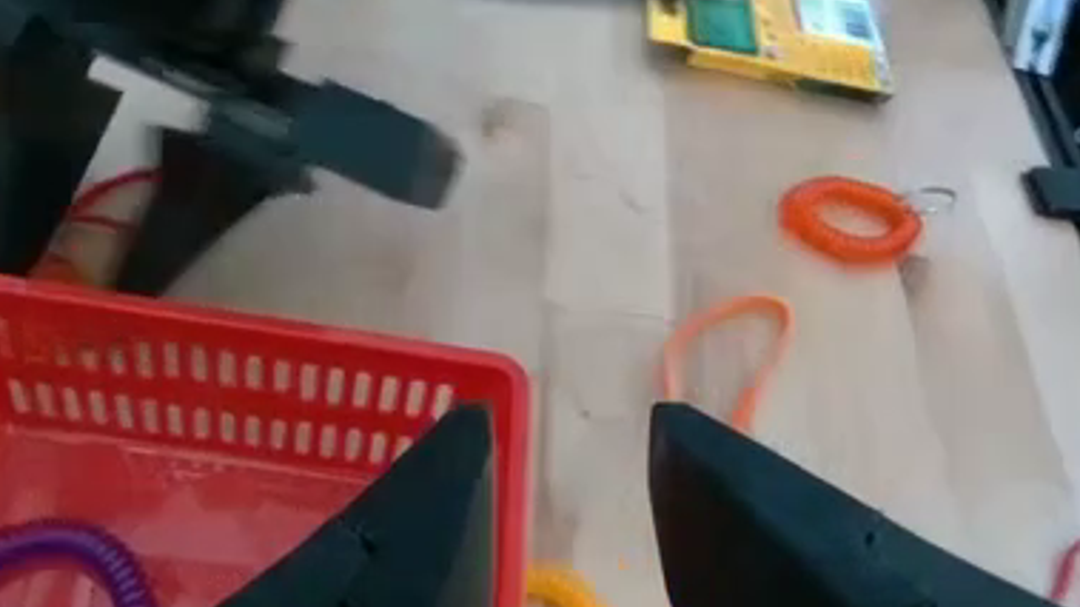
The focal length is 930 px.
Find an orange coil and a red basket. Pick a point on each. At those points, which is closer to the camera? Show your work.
Orange coil: at (864, 249), depth ≈ 35.1 cm
Red basket: at (180, 423), depth ≈ 25.0 cm
Comparison: 25.0 < 35.1
Closer to the camera: red basket
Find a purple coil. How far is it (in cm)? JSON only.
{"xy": [35, 542], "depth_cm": 23.0}
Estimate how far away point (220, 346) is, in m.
0.23
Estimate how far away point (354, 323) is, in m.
0.30
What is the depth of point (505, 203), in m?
0.34
